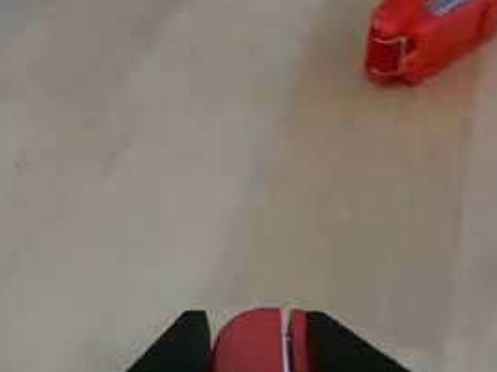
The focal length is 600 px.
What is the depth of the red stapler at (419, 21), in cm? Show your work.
Actual size ≈ 2.4 cm
Edge pixels: (382, 4), (474, 48)
Size in pixels = √((474 - 382)² + (48 - 4)²) = 102 px
Distance = focal length · actual size / size in pixels = 600 · 2.4 / 102 = 14.1 cm
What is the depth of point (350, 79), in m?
0.140
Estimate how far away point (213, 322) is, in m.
0.106
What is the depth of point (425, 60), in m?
0.133
